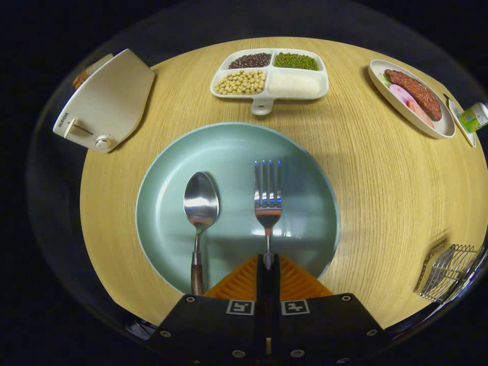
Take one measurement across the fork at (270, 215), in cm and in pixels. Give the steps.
True size ≈ 2.2 cm
Opposite edges: (255, 215), (280, 215)
Size in pixels = 280 - 255 = 25 px
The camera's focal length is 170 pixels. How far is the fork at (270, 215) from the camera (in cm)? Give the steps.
Depth = focal length * true size / size in pixels = 170 * 2.2 / 25 = 15.0 cm
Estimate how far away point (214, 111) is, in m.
0.19
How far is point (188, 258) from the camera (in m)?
0.16
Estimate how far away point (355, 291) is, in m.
0.15
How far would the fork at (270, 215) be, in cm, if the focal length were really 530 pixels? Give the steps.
Depth = focal length * true size / size in pixels = 530 * 2.2 / 25 = 46.6 cm
